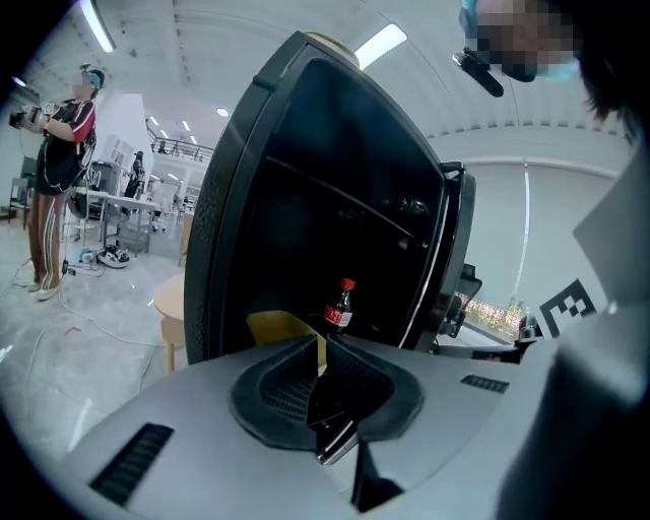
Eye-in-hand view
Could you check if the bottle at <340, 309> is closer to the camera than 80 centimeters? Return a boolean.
true
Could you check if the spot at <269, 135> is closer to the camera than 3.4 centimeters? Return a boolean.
false
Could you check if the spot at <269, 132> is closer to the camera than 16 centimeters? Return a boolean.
true
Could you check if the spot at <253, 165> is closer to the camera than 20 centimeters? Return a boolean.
true
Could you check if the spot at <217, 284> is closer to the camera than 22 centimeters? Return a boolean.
true
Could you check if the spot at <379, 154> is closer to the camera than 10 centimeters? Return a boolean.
false
